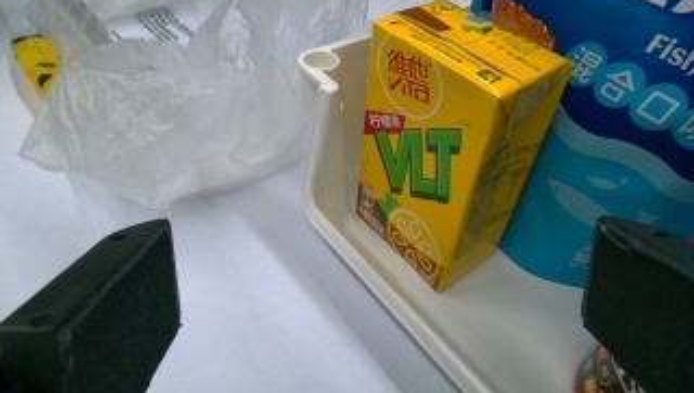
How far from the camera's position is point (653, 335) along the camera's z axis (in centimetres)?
7.5

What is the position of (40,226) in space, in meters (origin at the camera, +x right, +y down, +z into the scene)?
(-0.162, 0.016, 0.243)

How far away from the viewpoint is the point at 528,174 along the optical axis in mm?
209

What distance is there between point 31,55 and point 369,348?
0.304m

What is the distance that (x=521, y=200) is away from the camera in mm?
218

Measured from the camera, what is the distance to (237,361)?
7.73 inches

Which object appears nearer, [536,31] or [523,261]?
[536,31]

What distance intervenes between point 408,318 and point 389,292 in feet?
0.044

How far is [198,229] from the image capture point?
0.246m

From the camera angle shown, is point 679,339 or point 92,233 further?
point 92,233

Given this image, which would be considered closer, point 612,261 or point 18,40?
point 612,261

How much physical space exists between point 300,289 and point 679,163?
15.9 centimetres

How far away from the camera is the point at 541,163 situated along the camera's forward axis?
7.97 inches

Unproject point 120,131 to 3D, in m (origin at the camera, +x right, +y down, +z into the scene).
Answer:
(-0.091, -0.026, 0.186)

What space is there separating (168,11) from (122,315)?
413mm

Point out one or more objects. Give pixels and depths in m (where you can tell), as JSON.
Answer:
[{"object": "tray", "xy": [400, 279]}, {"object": "yellow VLT juice box", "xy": [443, 148], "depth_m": 0.180}]

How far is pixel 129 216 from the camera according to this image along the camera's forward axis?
0.250 meters

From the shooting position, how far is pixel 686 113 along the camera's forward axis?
0.507 feet
